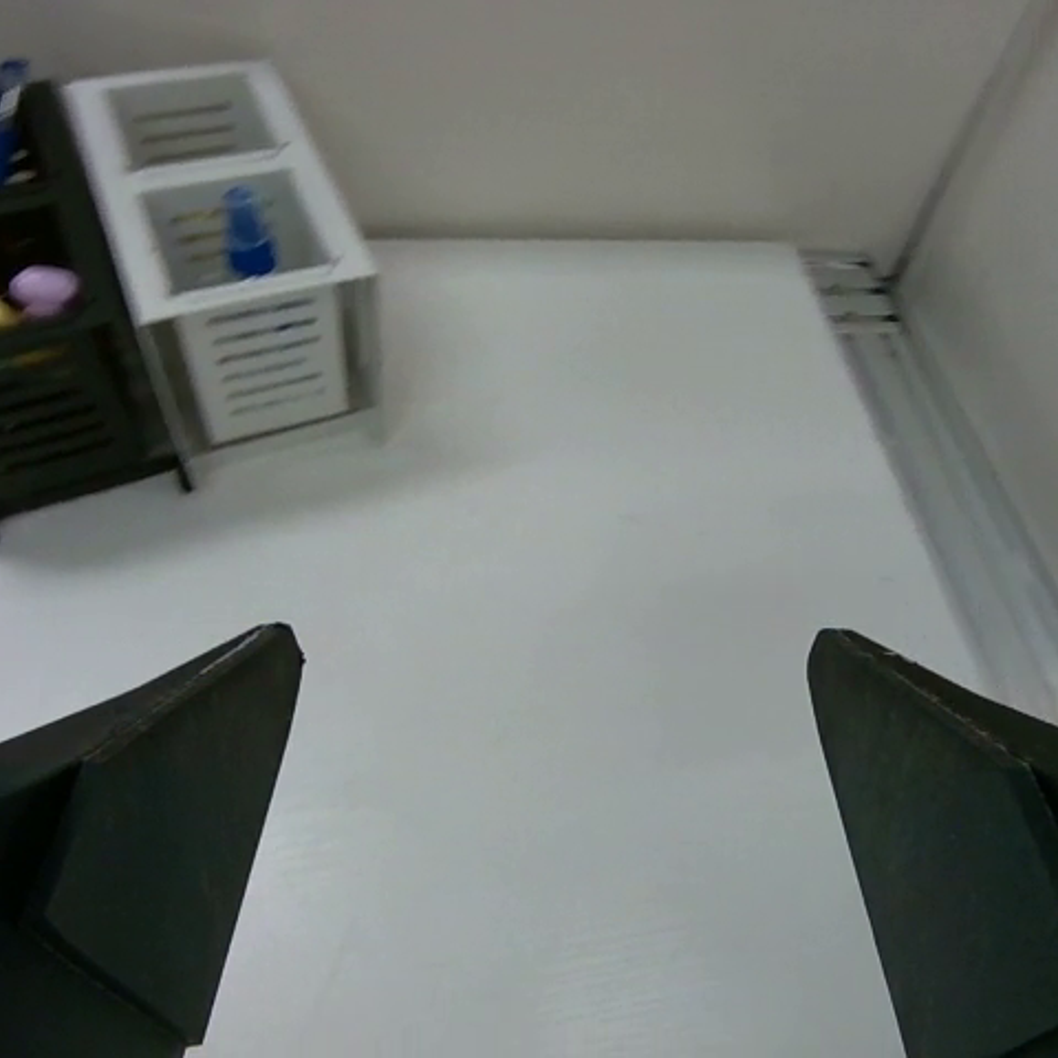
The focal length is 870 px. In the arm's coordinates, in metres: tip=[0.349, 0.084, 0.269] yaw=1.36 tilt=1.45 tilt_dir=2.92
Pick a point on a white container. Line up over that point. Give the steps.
White container: at (254, 358)
Spot straight below the gripper: (482, 922)
Gap right in the picture ≈ -0.126 m
Gap up in the picture ≈ 0.237 m
Picture right, in the arm's axes = (cos(yaw), sin(yaw)) = (cos(1.36), sin(1.36)) = (0.209, 0.978)
Picture up, in the arm's axes = (-sin(yaw), cos(yaw)) = (-0.978, 0.209)
Move = gap right * picture right + gap up * picture up = -0.126 * (0.209, 0.978) + 0.237 * (-0.978, 0.209) = (-0.258, -0.074) m
Goal = tip + move = (0.349, 0.084) + (-0.258, -0.074) = (0.091, 0.010) m
Distance to move = sqrt((-0.258)^2 + (-0.074)^2) = 0.268 m
Lined up already (within 0.02 m)? 0.268 >= 0.02, so no
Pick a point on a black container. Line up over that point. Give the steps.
Black container: at (29, 417)
Spot straight below the gripper: (482, 922)
Gap right in the picture ≈ -0.222 m
Gap up in the picture ≈ 0.196 m
Picture right, in the arm's axes = (cos(yaw), sin(yaw)) = (cos(1.36), sin(1.36)) = (0.209, 0.978)
Picture up, in the arm's axes = (-sin(yaw), cos(yaw)) = (-0.978, 0.209)
Move = gap right * picture right + gap up * picture up = -0.222 * (0.209, 0.978) + 0.196 * (-0.978, 0.209) = (-0.238, -0.176) m
Goal = tip + move = (0.349, 0.084) + (-0.238, -0.176) = (0.111, -0.092) m
Distance to move = sqrt((-0.238)^2 + (-0.176)^2) = 0.296 m
Lined up already (within 0.02 m)? 0.296 >= 0.02, so no
